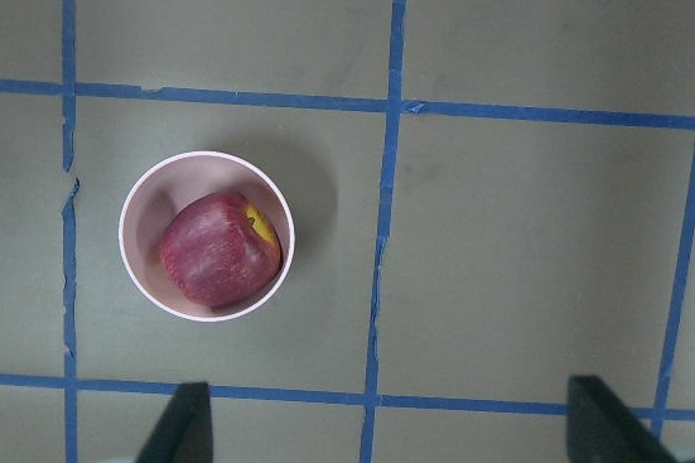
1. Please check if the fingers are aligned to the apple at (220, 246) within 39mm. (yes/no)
No.
